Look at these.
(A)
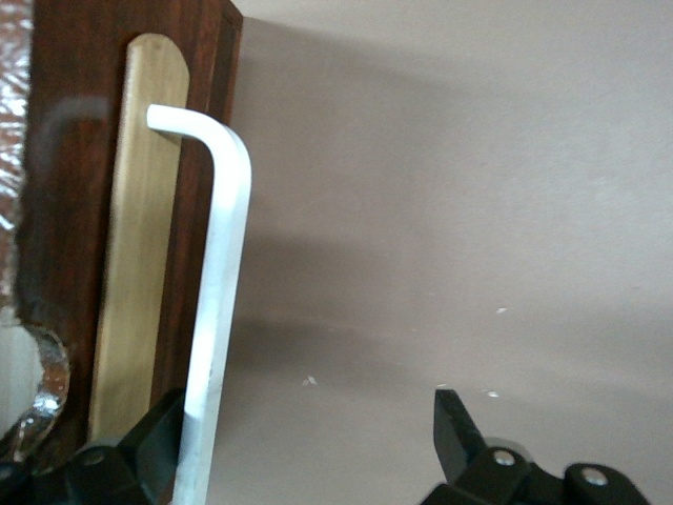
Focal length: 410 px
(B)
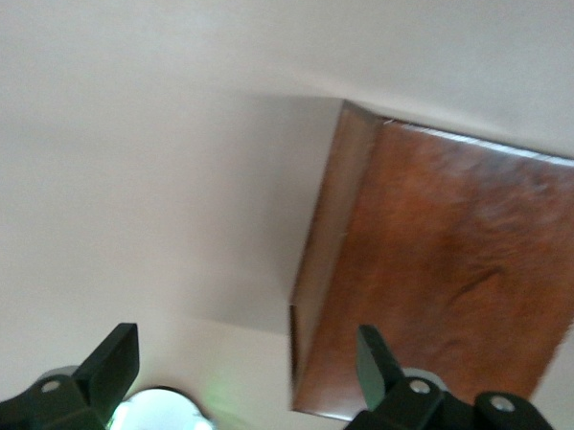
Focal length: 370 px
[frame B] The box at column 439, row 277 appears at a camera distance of 36.2 cm.
